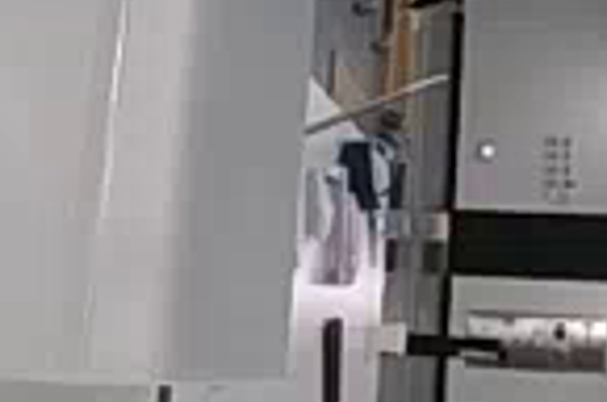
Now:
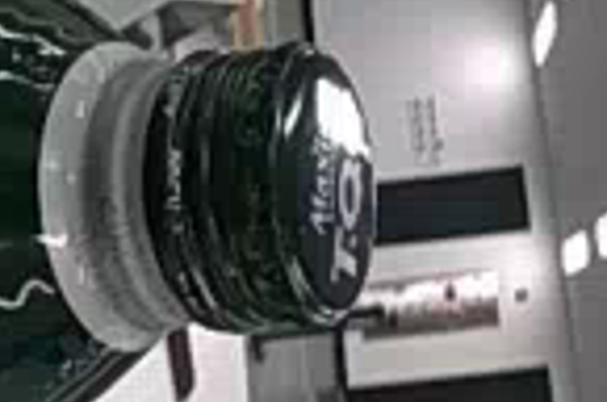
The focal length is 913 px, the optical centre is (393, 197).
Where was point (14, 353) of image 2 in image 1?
moved
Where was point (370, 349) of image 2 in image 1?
[471, 376]
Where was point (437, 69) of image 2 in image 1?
[579, 109]
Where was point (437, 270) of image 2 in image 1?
[550, 308]
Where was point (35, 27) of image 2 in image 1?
moved
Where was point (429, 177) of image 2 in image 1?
[555, 214]
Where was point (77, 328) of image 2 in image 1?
moved
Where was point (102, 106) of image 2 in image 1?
moved
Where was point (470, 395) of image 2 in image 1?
out of view
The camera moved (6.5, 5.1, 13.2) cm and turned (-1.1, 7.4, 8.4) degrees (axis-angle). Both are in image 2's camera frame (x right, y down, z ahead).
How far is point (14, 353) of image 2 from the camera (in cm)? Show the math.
Match in image 1: it moved, so can't triangulate
Estimated depth ≈ 12.1 cm
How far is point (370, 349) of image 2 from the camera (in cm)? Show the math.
Match in image 1: (471, 376)
Lens distortion: small
Corrected for the turn = (471, 376) rotated by (1.1, -7.4, -8.4) degrees = (377, 353)
Shift in x = 377 - 370 = 7 px, too small to triangulate
Estimated depth ≈ 787.0 cm
